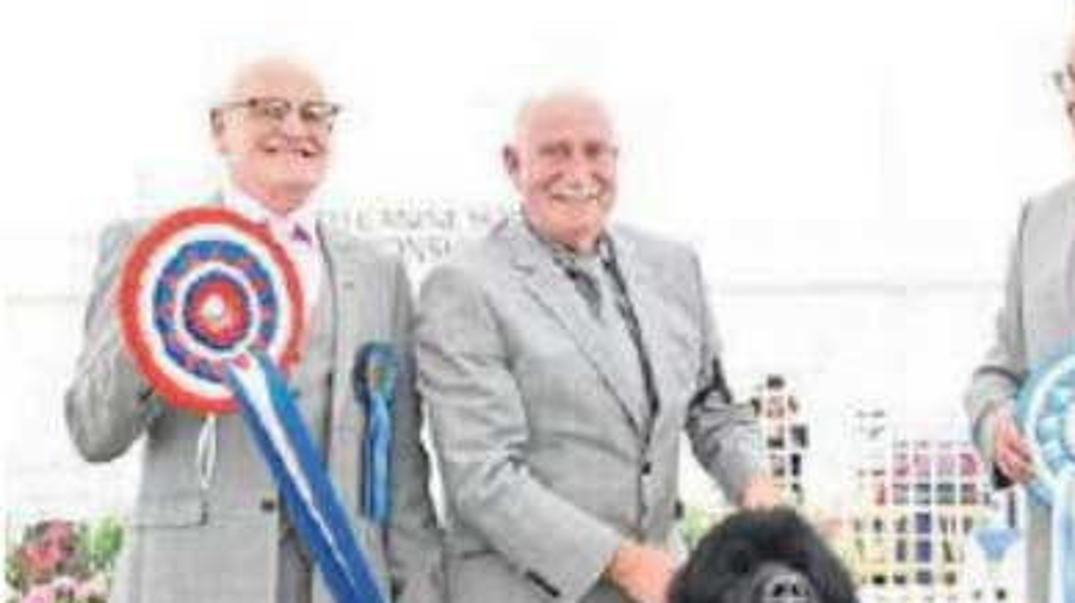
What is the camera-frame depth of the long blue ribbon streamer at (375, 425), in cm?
462.5
